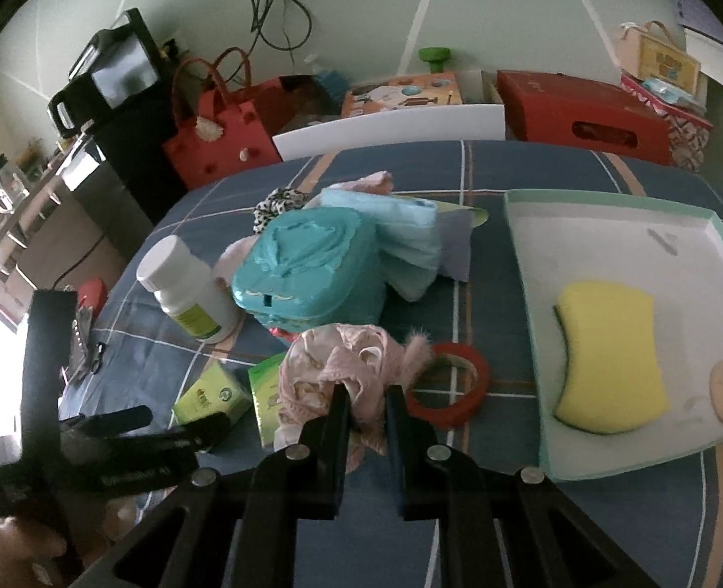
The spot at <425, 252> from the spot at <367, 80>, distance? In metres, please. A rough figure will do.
0.68
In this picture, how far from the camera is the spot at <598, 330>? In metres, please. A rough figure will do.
0.14
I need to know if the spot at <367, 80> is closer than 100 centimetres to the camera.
yes
